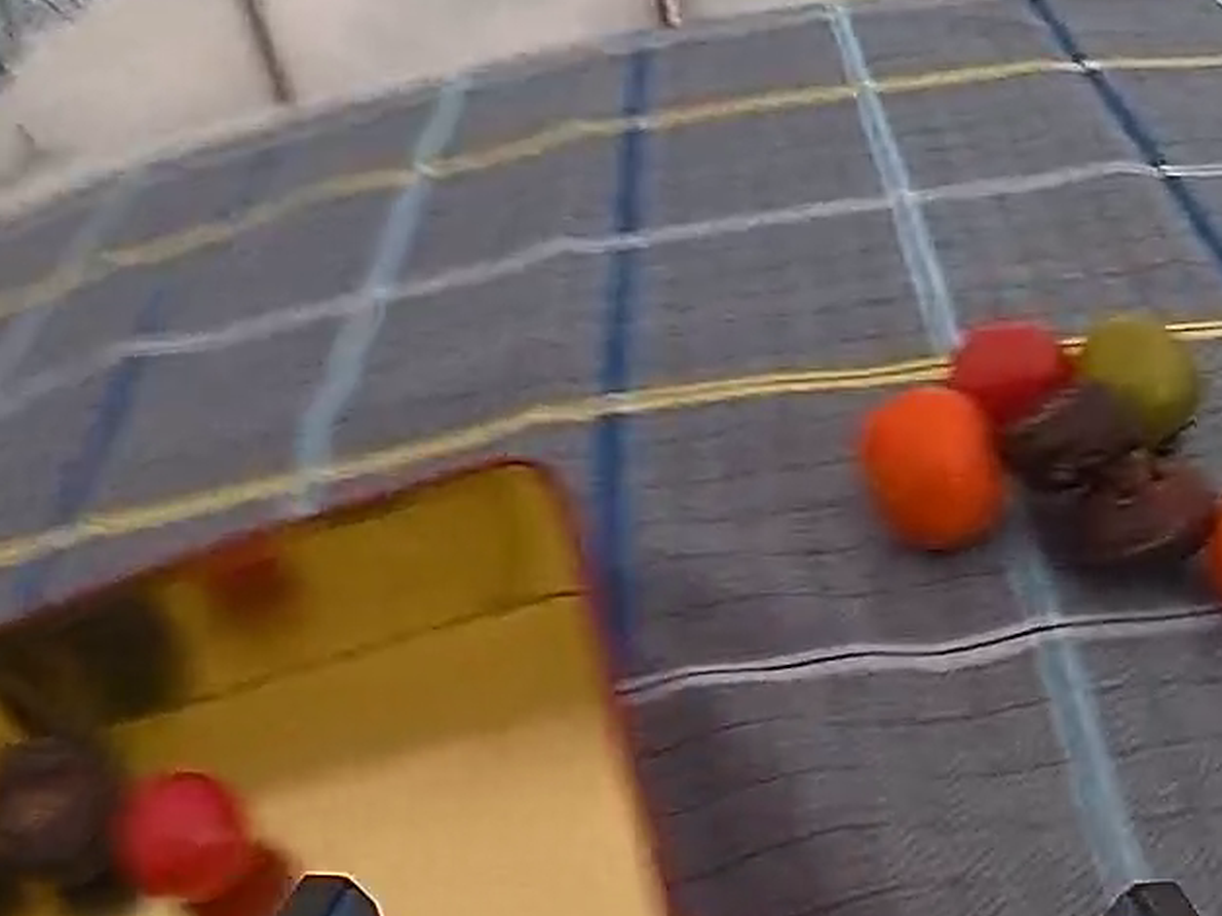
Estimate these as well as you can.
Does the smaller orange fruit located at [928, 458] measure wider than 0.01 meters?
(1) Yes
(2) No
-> (1) Yes
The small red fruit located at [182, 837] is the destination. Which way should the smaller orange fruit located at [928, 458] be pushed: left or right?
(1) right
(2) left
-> (2) left
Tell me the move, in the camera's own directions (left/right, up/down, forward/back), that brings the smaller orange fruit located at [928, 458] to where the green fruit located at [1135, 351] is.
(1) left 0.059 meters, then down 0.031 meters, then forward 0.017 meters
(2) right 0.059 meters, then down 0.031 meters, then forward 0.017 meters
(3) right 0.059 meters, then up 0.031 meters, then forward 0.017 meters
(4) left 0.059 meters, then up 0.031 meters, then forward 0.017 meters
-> (3) right 0.059 meters, then up 0.031 meters, then forward 0.017 meters
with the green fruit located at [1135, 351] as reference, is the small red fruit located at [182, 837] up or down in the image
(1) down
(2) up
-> (1) down
